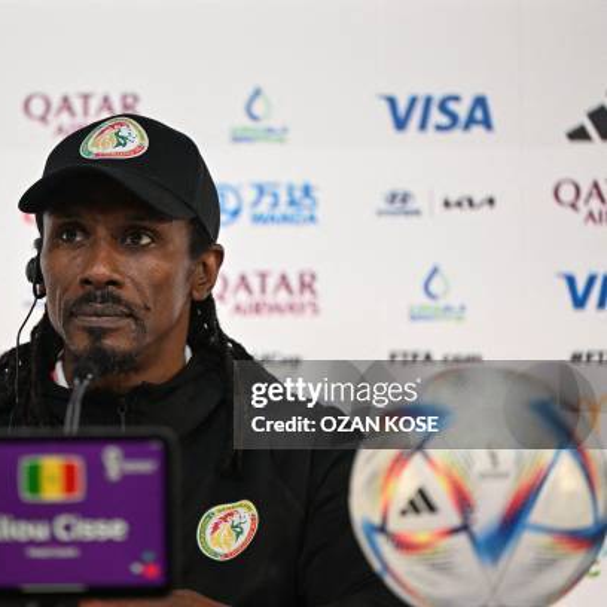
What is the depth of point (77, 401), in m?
5.003
